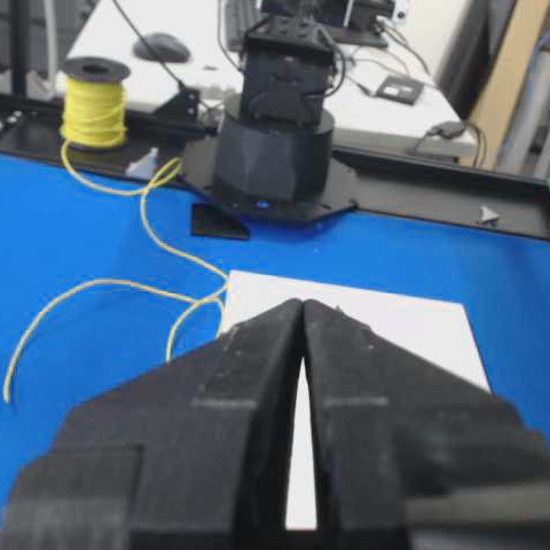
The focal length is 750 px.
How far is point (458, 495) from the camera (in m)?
0.07
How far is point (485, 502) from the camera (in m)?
0.07
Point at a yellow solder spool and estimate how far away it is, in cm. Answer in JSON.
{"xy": [95, 97], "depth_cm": 79.9}
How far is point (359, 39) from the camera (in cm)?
147.7
